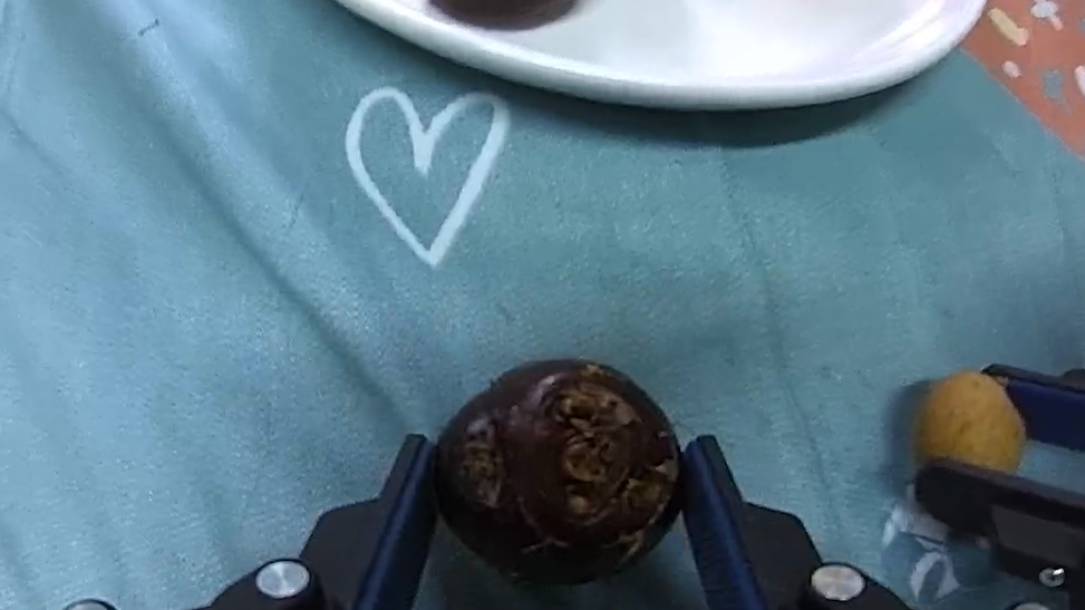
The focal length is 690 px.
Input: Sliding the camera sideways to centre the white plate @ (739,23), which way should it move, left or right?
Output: right
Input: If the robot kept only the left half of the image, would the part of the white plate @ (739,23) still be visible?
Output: no
